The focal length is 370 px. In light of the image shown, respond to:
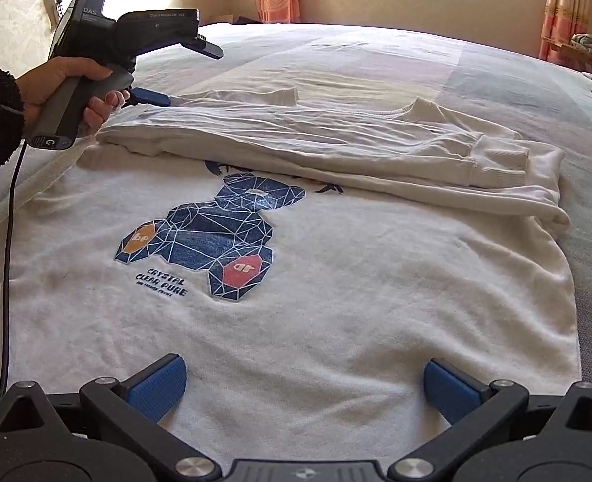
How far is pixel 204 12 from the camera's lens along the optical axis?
2.27 meters

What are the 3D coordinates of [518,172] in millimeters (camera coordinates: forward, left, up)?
(242, -167, 55)

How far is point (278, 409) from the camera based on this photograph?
133 mm

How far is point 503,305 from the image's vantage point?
162 millimetres

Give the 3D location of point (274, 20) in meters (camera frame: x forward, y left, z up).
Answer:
(2.201, 0.150, 1.497)

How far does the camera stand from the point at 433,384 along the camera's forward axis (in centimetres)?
12.3

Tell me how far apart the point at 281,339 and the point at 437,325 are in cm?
7.2

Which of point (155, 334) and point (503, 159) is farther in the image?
point (503, 159)

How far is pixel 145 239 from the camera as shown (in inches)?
8.85

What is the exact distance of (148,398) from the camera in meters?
0.10

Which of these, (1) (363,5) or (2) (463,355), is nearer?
(2) (463,355)

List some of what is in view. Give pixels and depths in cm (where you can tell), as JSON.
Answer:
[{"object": "black cable", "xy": [9, 229]}, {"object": "white sweatshirt", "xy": [318, 309], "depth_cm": 17.2}]

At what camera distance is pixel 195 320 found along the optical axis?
6.70 inches

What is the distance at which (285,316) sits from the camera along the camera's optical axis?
171 millimetres

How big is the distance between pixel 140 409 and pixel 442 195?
0.21 m

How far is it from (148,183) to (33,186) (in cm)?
15.1

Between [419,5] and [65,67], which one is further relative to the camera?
[419,5]

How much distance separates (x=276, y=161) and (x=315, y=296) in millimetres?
136
